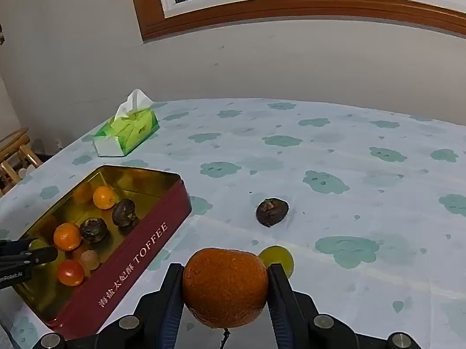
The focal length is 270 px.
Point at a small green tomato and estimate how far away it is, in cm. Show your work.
Pixel: (277, 256)
Endpoints: (262, 250), (294, 267)
Size in the image = √((294 - 262)² + (267 - 250)²) = 36 px
True size ≈ 3.3 cm
Depth = focal length × true size / size in the image = 270 × 3.3 / 36 = 24.8 cm
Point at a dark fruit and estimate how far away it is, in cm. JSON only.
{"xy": [272, 212], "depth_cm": 29.9}
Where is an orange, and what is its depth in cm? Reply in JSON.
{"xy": [225, 288], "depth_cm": 10.0}
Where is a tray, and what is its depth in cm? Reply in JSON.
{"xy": [136, 260], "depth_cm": 27.0}
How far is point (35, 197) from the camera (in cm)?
48.0
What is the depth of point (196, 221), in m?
0.337
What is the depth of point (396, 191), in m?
0.310
